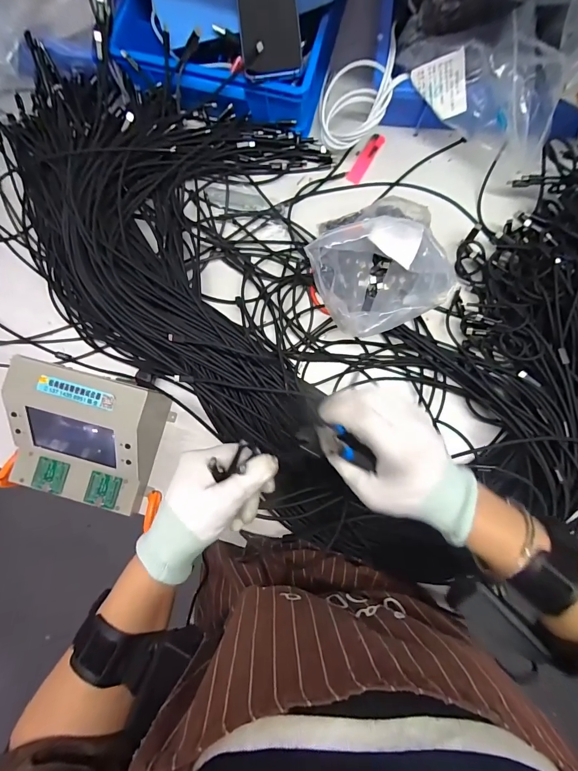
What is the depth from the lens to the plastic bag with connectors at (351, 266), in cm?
42.9
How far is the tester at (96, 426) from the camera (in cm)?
43.9
